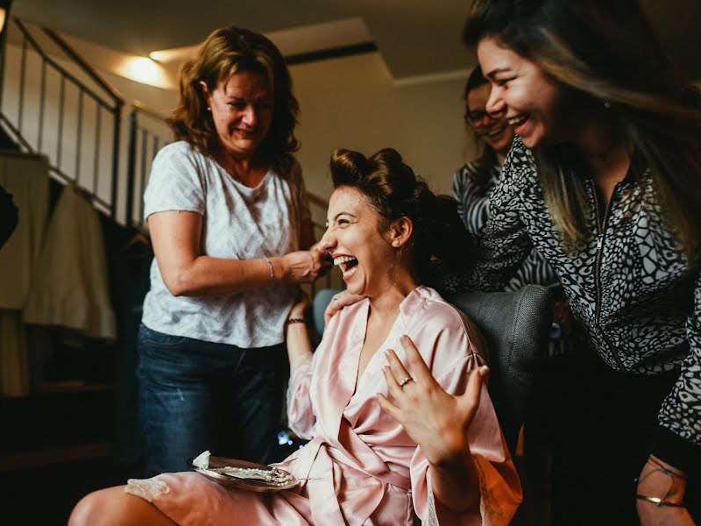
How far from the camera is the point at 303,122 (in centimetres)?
757

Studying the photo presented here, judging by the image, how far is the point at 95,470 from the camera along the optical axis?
3.90 meters

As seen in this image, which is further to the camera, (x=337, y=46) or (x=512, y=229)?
(x=337, y=46)

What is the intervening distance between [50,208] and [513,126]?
169 inches

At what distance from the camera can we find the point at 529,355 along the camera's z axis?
1372 millimetres

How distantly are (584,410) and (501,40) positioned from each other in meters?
0.83

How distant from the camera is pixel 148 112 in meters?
5.15

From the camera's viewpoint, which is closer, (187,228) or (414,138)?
(187,228)

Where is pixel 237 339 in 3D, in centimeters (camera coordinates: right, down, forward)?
(-30, 20, 164)

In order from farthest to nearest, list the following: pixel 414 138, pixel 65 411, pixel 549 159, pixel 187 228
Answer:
pixel 414 138 → pixel 65 411 → pixel 187 228 → pixel 549 159

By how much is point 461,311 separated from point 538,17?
0.73 meters

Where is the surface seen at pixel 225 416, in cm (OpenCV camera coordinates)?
(-34, 41, 167)

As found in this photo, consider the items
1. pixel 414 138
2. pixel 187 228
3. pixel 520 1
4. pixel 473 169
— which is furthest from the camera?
pixel 414 138

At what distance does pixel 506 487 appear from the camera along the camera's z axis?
1.16 metres

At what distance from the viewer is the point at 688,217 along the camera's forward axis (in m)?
1.06

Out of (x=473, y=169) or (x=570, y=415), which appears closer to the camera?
(x=570, y=415)

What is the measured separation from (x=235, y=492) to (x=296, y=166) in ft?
3.19

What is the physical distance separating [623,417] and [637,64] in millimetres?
731

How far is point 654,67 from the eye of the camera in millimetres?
1078

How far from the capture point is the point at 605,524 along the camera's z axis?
136 cm

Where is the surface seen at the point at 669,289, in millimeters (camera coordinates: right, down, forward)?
(594, 50, 1163)

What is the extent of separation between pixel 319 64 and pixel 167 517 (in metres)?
6.91

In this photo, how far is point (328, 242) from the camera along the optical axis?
1570 millimetres
